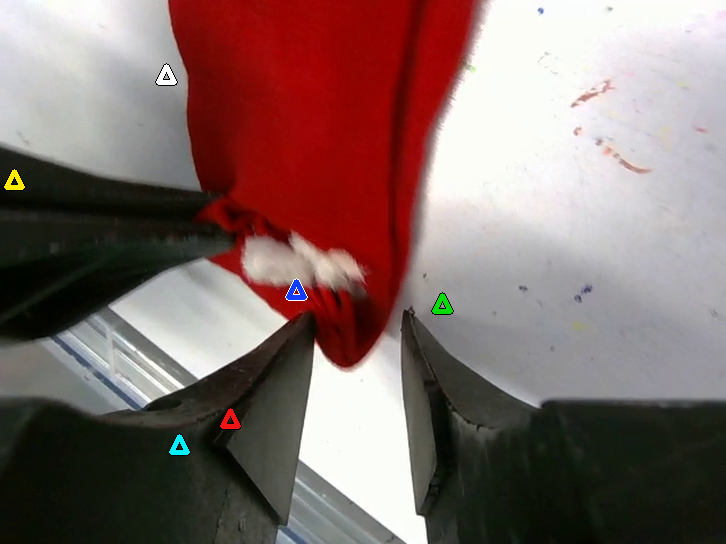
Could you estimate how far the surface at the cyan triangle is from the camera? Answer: 51 mm
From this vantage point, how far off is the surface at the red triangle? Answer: 70 mm
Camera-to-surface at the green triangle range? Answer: 144 mm
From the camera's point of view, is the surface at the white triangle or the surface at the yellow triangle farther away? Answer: the surface at the white triangle
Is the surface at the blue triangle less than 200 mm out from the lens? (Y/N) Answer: Y
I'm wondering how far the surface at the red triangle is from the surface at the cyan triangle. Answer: 19 mm
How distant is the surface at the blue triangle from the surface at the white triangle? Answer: 87 mm
